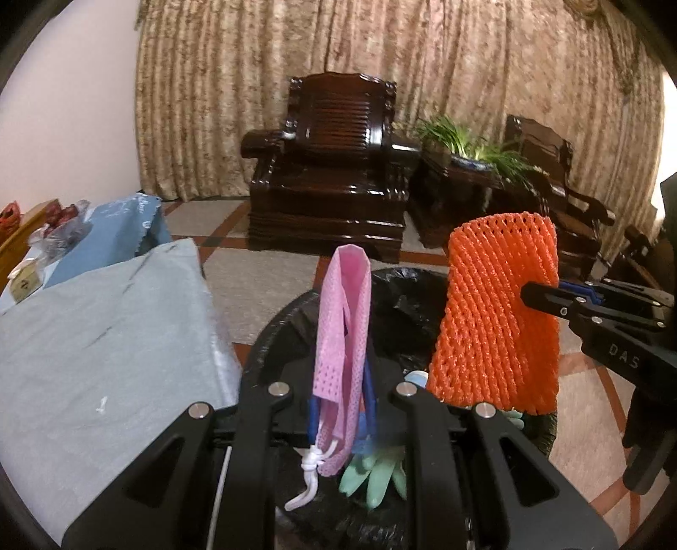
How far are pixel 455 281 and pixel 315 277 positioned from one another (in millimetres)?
1045

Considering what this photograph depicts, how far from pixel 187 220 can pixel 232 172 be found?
0.567 metres

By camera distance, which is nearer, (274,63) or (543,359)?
(543,359)

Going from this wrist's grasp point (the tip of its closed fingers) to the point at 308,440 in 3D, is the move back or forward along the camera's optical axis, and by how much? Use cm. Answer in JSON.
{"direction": "back", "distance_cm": 6.8}

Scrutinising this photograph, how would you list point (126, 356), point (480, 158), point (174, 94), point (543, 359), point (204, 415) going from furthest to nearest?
point (174, 94) → point (480, 158) → point (126, 356) → point (543, 359) → point (204, 415)

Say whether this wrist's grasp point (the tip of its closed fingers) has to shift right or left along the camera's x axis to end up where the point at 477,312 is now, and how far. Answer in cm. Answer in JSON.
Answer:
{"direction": "right", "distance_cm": 9.5}

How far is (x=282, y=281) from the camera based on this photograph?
1165 mm

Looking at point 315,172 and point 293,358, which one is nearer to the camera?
point 293,358

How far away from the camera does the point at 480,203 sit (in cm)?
177.7

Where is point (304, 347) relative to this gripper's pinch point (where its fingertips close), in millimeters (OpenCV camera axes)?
(-44, 47, 167)

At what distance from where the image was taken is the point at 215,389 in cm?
21.3

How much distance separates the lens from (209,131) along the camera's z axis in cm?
167.2

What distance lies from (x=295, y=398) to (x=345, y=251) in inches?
2.52

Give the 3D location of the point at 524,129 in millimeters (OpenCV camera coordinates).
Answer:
(1396, -1138, 1372)

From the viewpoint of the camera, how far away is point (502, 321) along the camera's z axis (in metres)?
0.151

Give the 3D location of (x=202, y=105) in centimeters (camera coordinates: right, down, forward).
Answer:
(-112.0, -138.6, 152.9)

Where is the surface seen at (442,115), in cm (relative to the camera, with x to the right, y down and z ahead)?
(71.8, -114.9, 147.8)

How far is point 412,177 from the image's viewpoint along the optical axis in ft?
5.942

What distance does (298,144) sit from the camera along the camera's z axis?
59.77 inches

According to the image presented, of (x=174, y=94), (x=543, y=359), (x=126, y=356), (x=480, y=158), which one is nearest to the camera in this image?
(x=543, y=359)

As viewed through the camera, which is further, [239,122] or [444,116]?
[239,122]

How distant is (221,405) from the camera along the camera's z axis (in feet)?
0.657

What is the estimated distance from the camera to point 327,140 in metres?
1.525

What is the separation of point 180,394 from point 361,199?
43.50 inches

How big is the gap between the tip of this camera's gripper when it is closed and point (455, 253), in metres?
0.120

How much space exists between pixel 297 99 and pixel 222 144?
2.558ft

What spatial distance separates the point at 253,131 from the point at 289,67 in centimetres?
82.4
